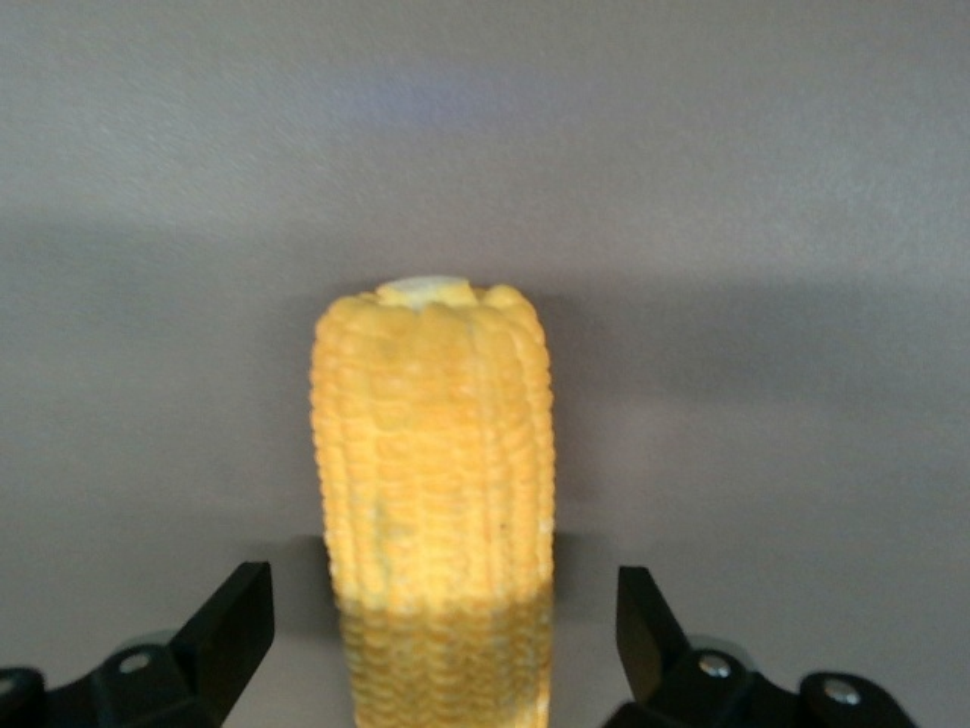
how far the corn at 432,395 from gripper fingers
7.9 cm.
